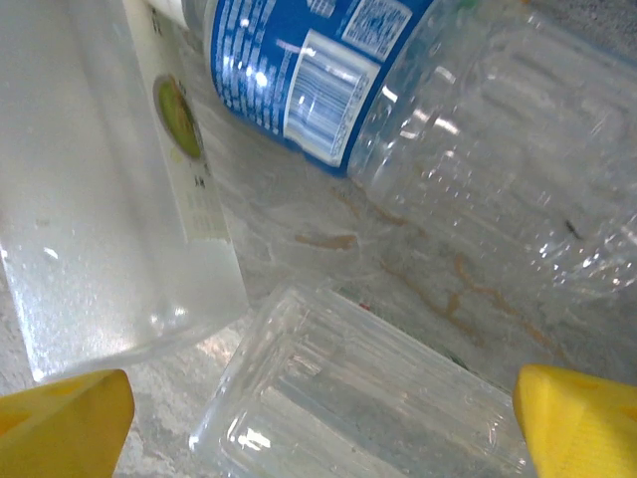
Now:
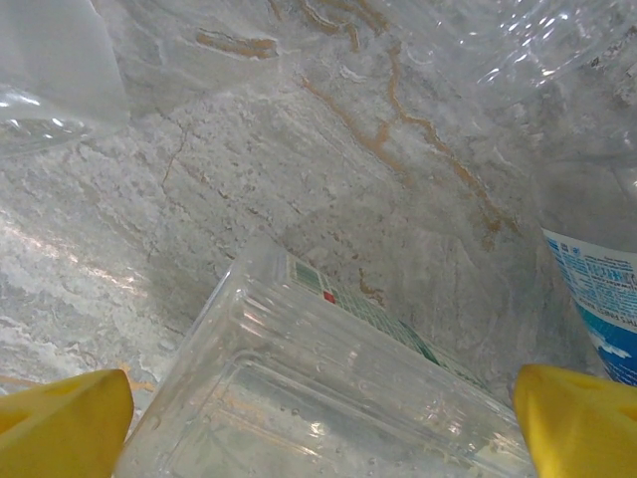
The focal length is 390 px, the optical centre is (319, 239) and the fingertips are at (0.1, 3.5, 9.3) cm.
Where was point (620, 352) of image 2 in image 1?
out of view
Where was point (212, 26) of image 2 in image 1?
[307, 229]
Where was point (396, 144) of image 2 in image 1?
[467, 312]
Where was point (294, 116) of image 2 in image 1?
[374, 292]
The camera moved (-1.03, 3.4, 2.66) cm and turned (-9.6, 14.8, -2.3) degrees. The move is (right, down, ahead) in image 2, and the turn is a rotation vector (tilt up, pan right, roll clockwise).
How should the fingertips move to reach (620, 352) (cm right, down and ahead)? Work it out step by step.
In image 1: out of view, so can't triangulate
Depth by eye ≈ 11.9 cm
Right of the camera = (x − centre x) × depth ÷ focal length = (620 − 319) × 11.9 ÷ 390 = 9.2 cm
Down from the camera = (y − centre y) × depth ÷ focal length = (352 − 239) × 11.9 ÷ 390 = 3.4 cm
Offset = (right, down, depth) − fingertips = (9.2, 3.4, 11.9) − (0.1, 3.5, 9.3) = (9.1, -0.1, 2.6) cm
Between the fingers? no
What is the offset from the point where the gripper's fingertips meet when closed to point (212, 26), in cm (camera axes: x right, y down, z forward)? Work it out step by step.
In image 1: (307, 229)
Lens distortion: small
Corrected for the turn = (307, 229) rotated by (9.6, -14.8, 2.3) degrees = (203, 158)
Shift in y = 158 − 26 = 132 px
Pixels from centre = 158 − 239 = -81 px
Depth = (focal length × move down − pixels from centre × move ahead) ÷ shift = (390 × 3.4 − (-81) × 2.66) ÷ 132 = (1326 − (-215.46)) ÷ 132 = 1541.46 ÷ 132 = 11.7 cm
Right of the camera = (x − centre x) × depth ÷ focal length = (212 − 319) × 11.7 ÷ 390 = -3.2 cm
Down from the camera = (y − centre y) × depth ÷ focal length = (26 − 239) × 11.7 ÷ 390 = -6.4 cm
Offset = (right, down, depth) − fingertips = (-3.2, -6.4, 11.7) − (0.1, 3.5, 9.3) = (-3.3, -9.9, 2.4) cm
Between the fingers? no
